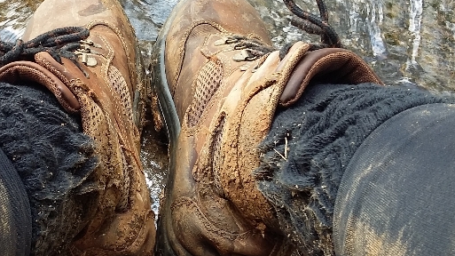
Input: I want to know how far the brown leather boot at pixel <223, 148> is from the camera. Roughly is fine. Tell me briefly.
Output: 642 mm, roughly.
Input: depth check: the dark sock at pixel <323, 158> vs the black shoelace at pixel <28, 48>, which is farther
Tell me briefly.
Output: The black shoelace is the farther one.
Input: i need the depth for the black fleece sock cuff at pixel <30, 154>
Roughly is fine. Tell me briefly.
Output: It's 496 mm away.
